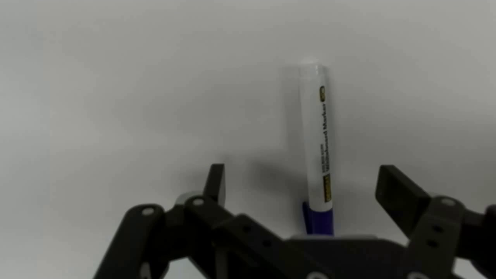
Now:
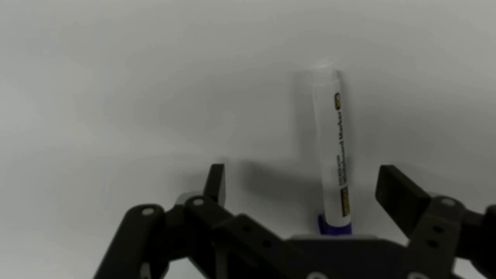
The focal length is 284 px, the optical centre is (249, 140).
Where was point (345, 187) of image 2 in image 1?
[327, 174]
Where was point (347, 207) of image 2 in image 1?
[329, 193]
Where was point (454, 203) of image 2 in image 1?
on the gripper
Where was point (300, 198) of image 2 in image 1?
[286, 187]
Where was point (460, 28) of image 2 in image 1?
[435, 31]
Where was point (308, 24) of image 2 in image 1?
[297, 22]
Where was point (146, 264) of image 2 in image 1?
on the gripper
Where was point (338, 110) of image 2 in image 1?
[322, 102]
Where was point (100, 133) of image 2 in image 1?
[97, 119]
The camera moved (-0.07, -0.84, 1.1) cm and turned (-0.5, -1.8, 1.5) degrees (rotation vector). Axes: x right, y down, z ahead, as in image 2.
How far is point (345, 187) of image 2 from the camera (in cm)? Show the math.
Same point in image 1: (327, 174)
Lens distortion: small
Without the rotation = (327, 174) rotated by (0.5, 1.8, -1.5) degrees = (337, 170)
Disparity in y = 170 - 187 = -17 px
Pixels from centre = 170 - 140 = 30 px
Depth = (focal length * move down - pixels from centre * move ahead) / disparity = (284 * (-0.84) - 30 * 1.1) / (-17) = (-238.56 - 33) / (-17) = -271.56 / (-17) = 16.0 cm
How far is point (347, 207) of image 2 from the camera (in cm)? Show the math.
Same point in image 1: (329, 193)
Lens distortion: small
Without the rotation = (329, 193) rotated by (0.5, 1.8, -1.5) degrees = (340, 189)
Disparity in y = 189 - 207 = -18 px
Pixels from centre = 189 - 140 = 49 px
Depth = (focal length * move down - pixels from centre * move ahead) / disparity = (284 * (-0.84) - 49 * 1.1) / (-18) = (-238.56 - 53.9) / (-18) = -292.46 / (-18) = 16.2 cm
